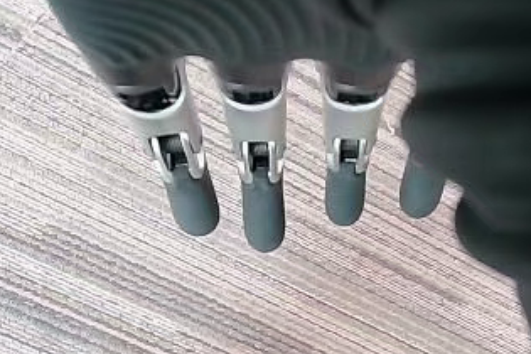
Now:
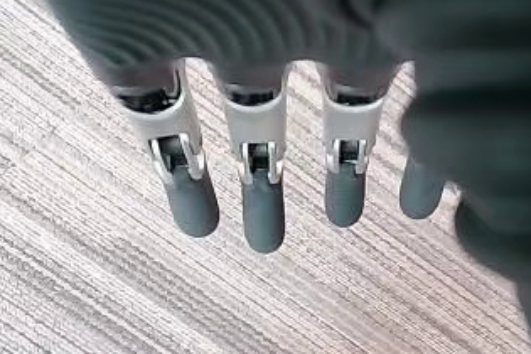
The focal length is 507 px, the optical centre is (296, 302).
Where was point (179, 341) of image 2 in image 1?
[130, 321]
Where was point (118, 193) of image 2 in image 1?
[37, 177]
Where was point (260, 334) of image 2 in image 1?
[213, 301]
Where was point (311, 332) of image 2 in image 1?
[264, 292]
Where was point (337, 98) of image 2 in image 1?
on the gripper
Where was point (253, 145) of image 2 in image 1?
on the gripper
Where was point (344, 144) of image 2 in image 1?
on the gripper
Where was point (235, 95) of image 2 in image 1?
on the gripper
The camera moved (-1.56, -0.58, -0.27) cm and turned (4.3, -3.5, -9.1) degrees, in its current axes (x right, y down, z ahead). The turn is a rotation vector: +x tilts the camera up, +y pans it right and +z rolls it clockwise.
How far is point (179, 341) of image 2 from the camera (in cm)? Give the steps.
Same point in image 1: (130, 321)
Lens distortion: small
With the camera's turn undone = (130, 321) rotated by (-4.3, 3.5, 9.1) degrees = (159, 335)
Disparity in x = 159 - 179 = -20 px
Pixels from centre = 159 - 296 = -137 px
Depth = (focal length · move right - pixels from centre · move ahead) / disparity = (507 · (-1.56) - (-137) · (-0.27)) / (-20) = (-790.92 - 36.99) / (-20) = -827.91 / (-20) = 41.4 cm
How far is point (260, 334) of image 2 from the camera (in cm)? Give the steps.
Same point in image 1: (213, 301)
Lens distortion: small
With the camera's turn undone = (213, 301) rotated by (-4.3, 3.5, 9.1) degrees = (242, 328)
Disparity in x = 242 - 260 = -18 px
Pixels from centre = 242 - 296 = -54 px
Depth = (focal length · move right - pixels from centre · move ahead) / disparity = (507 · (-1.56) - (-54) · (-0.27)) / (-18) = (-790.92 - 14.58) / (-18) = -805.5 / (-18) = 44.8 cm
